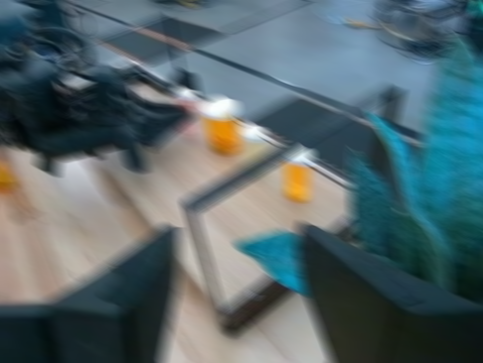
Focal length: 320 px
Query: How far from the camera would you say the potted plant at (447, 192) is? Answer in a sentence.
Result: It's 197 mm away.
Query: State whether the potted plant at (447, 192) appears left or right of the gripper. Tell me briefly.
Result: Confirmed: right.
